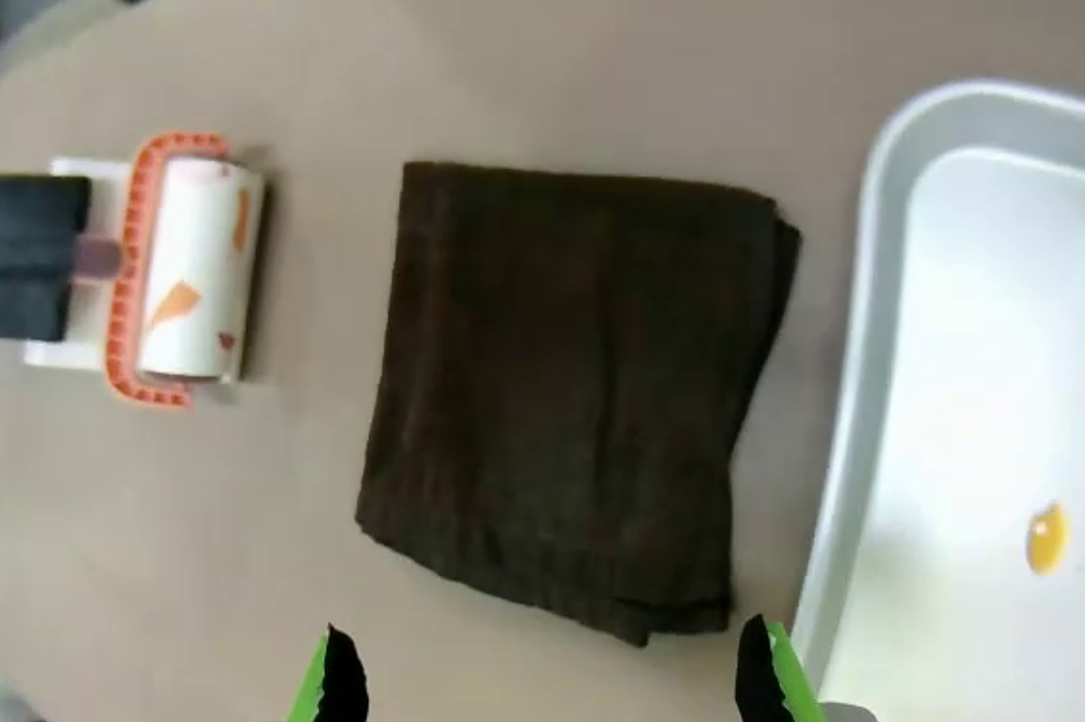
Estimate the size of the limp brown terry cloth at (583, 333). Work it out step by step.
True span ≈ 16.5 cm
Opposite edges: (546, 608), (605, 176)
Apparent span = sqrt((605 - 546)^2 + (608 - 176)^2) = 436 px
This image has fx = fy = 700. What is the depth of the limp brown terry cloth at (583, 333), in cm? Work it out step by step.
Distance from the camera = focal length * true span / apparent span = 700 * 16.5 / 436 = 26.5 cm
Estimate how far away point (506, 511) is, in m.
0.263
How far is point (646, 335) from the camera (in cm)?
24.2
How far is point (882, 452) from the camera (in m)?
0.218
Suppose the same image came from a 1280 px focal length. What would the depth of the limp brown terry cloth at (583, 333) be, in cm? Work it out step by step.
Distance from the camera = focal length * true span / apparent span = 1280 * 16.5 / 436 = 48.4 cm
